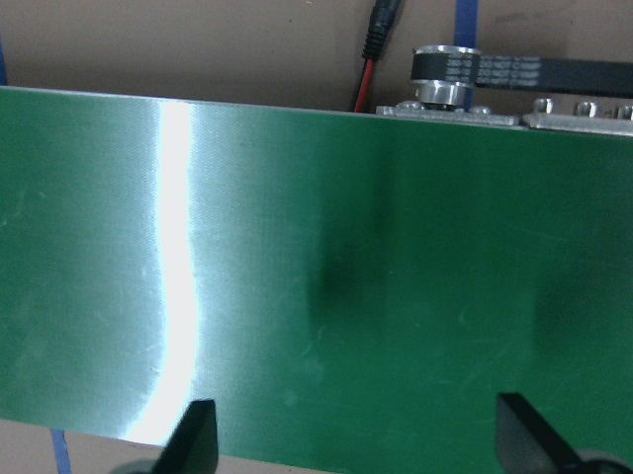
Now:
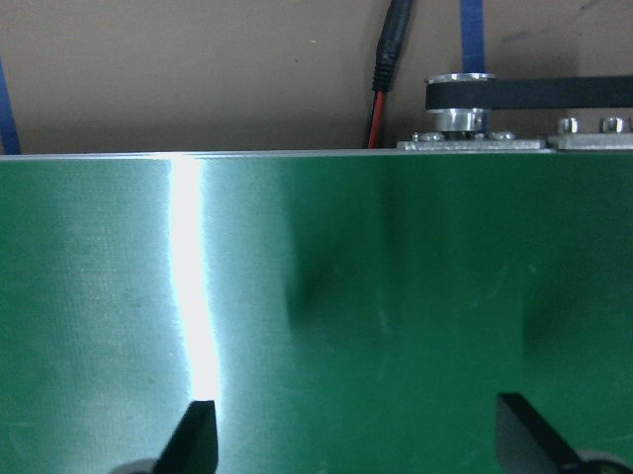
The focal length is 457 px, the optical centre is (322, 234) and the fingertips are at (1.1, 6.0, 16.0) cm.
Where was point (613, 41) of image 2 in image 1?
[603, 32]
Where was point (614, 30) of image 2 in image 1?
[605, 20]
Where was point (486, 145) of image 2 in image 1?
[461, 117]
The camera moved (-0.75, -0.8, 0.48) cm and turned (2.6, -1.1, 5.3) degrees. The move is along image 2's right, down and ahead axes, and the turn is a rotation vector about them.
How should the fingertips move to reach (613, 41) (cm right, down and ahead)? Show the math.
Match in image 1: (603, 32)
Lens distortion: small
Corrected for the turn = (603, 32) rotated by (-2.6, 1.1, -5.3) degrees = (591, 29)
Disparity in x = 591 - 613 = -22 px
Pixels from centre = 591 - 322 = 269 px
Depth = (focal length * move right - pixels from centre * move ahead) / disparity = (457 * (-0.75) - 269 * 0.48) / (-22) = (-342.75 - 129.12) / (-22) = -471.87 / (-22) = 21.4 cm
Right of the camera = (x - centre x) * depth / focal length = (613 - 322) * 21.4 / 457 = 13.6 cm
Down from the camera = (y - centre y) * depth / focal length = (41 - 234) * 21.4 / 457 = -9.0 cm
From the fingertips = (right, down, depth) - fingertips = (13.6, -9.0, 21.4) - (1.1, 6.0, 16.0) = (12.5, -15.0, 5.4) cm
Is that point where the fingertips would close? no
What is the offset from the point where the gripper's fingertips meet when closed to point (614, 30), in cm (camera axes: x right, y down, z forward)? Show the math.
Match in image 1: (605, 20)
Lens distortion: small
Corrected for the turn = (605, 20) rotated by (-2.6, 1.1, -5.3) degrees = (591, 17)
Disparity in x = 591 - 614 = -23 px
Pixels from centre = 591 - 322 = 269 px
Depth = (focal length * move right - pixels from centre * move ahead) / disparity = (457 * (-0.75) - 269 * 0.48) / (-23) = (-342.75 - 129.12) / (-23) = -471.87 / (-23) = 20.5 cm
Right of the camera = (x - centre x) * depth / focal length = (614 - 322) * 20.5 / 457 = 13.1 cm
Down from the camera = (y - centre y) * depth / focal length = (30 - 234) * 20.5 / 457 = -9.2 cm
From the fingertips = (right, down, depth) - fingertips = (13.1, -9.2, 20.5) - (1.1, 6.0, 16.0) = (12.0, -15.2, 4.5) cm
Is that point where the fingertips would close? no
